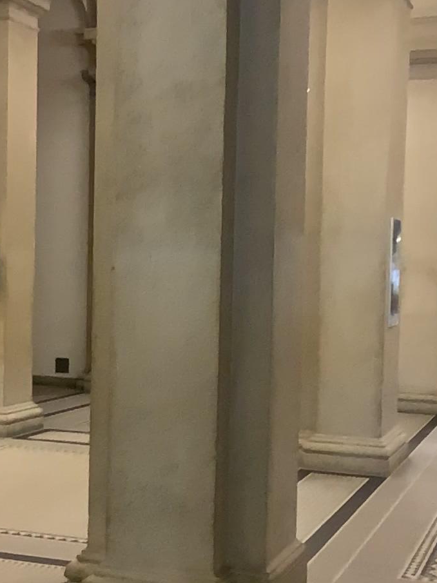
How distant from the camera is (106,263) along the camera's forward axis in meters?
4.69

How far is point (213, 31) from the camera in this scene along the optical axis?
4448 millimetres

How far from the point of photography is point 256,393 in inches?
180

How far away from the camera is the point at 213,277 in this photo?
176 inches

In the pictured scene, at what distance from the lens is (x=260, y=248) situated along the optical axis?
4.55 meters

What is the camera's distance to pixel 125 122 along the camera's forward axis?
4596 millimetres

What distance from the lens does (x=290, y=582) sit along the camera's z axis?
15.6 feet

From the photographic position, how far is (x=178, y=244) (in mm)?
4507

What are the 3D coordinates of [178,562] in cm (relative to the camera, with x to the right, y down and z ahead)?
(-18, 120, 453)

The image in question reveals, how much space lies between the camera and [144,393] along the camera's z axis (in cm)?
460
